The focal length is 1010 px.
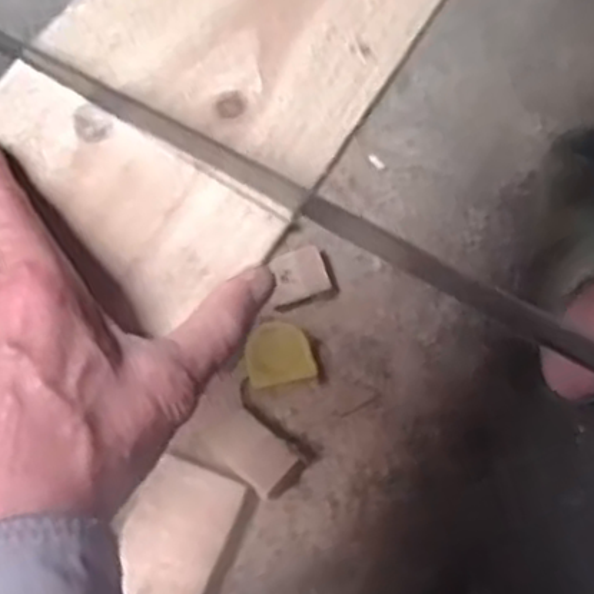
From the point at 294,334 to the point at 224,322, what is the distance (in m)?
0.499

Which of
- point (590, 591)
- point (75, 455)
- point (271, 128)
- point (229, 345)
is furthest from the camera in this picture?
point (590, 591)

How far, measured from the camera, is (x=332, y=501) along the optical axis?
2.792 ft

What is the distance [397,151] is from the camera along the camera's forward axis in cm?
95.8

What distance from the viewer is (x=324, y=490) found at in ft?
2.795

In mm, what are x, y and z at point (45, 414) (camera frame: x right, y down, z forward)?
(-85, 40, 338)

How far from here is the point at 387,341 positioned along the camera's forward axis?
0.898 meters

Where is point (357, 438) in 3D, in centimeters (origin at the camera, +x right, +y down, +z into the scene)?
(5.2, 12.4, 87.2)

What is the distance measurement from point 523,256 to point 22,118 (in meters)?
0.613

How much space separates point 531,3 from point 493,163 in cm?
16.5

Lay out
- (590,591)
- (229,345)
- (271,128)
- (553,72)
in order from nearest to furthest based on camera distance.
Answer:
(229,345) < (271,128) < (590,591) < (553,72)

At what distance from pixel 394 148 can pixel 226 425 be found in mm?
309

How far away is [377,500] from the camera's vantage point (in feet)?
2.819

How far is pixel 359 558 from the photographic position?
845 millimetres

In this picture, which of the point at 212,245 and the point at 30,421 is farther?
the point at 212,245

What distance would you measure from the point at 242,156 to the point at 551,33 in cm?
66.3

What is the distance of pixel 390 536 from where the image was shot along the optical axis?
0.854 metres

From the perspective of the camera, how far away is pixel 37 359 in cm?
34.2

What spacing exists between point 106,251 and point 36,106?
7.2 cm

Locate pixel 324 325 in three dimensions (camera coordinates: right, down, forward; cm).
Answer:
(2.4, 2.6, 90.1)

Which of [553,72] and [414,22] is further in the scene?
[553,72]

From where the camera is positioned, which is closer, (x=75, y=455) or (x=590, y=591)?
(x=75, y=455)

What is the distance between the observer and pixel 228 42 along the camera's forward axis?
440 millimetres
